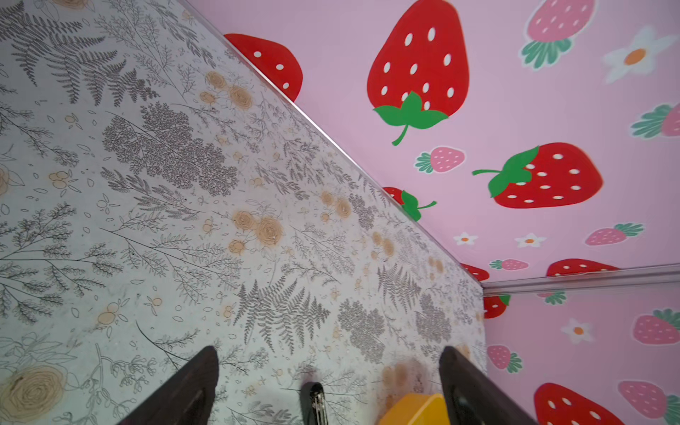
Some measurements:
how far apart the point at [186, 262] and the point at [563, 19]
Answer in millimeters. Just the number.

564

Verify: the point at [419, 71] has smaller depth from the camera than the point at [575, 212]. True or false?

true

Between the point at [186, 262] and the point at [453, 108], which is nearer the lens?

point at [186, 262]

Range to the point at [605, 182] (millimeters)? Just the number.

453

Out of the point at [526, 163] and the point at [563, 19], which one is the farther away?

point at [526, 163]

